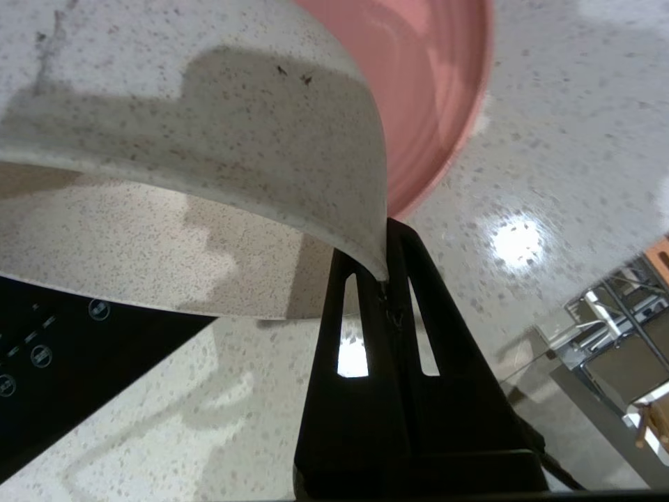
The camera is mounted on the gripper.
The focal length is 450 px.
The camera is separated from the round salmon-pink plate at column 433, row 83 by 213 millimetres.
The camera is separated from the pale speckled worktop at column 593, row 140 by 215 millimetres.
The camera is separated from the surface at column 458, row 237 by 229 millimetres.
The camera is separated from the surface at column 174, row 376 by 249 millimetres.
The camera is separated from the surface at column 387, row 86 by 219 millimetres.
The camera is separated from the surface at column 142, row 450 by 258 millimetres.
